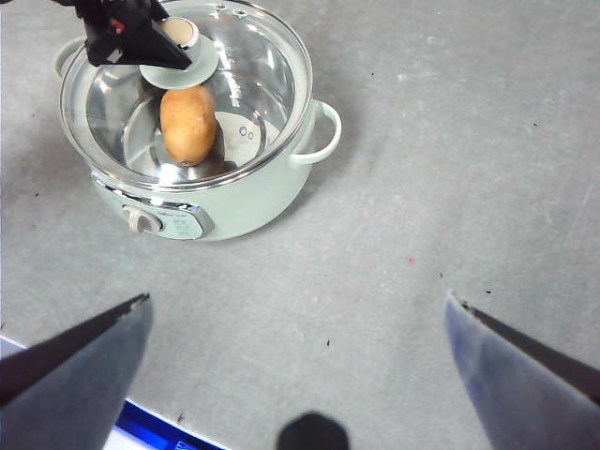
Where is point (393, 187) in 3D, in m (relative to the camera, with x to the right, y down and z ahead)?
(0.107, -0.046, 0.526)

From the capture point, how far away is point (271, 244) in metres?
0.496

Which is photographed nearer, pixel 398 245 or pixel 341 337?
pixel 341 337

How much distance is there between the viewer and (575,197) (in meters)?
0.519

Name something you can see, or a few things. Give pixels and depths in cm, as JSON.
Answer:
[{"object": "potato", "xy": [188, 125], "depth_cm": 43.1}]

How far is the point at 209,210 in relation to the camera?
399 millimetres

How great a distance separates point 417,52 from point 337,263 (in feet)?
1.118

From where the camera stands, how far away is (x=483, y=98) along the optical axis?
57.8 cm

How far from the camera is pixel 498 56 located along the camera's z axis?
60.8 cm

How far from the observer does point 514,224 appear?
0.505 metres

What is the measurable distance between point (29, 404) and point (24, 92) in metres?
0.648

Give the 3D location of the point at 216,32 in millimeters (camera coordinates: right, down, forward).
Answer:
(-98, -205, 454)

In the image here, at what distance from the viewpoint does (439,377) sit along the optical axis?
0.438m

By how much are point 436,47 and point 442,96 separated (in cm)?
8.8

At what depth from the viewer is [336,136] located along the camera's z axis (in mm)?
408

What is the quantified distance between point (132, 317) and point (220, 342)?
1.182 feet

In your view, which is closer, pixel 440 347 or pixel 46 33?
pixel 440 347

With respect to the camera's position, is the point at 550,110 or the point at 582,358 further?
the point at 550,110
